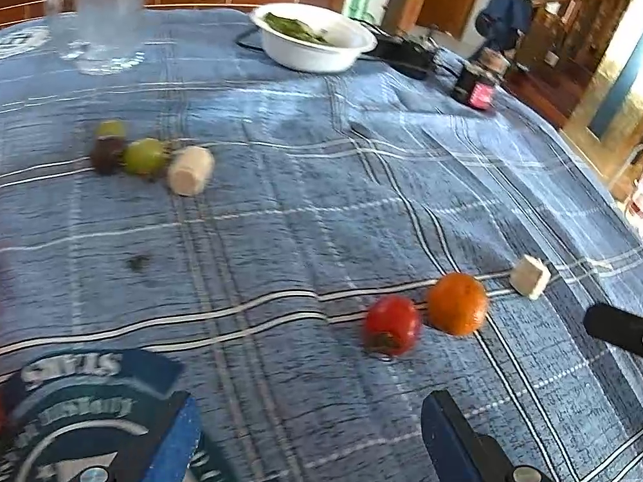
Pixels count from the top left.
how wide would u say the red tomato at pixel 392,326 is
Give it in centimetres.
=> Approximately 2.8 centimeters.
Given the orange at pixel 456,303 and the blue plaid cloth, return the one farther from the camera.
=> The blue plaid cloth.
closer to camera: the white bowl or the red tomato at pixel 392,326?
=> The red tomato.
Not the pixel distance, the real one: how far is the white bowl at pixel 349,38 from the blue plaid cloth at pixel 356,186, in centimetres?
=> Approximately 28.9 centimeters.
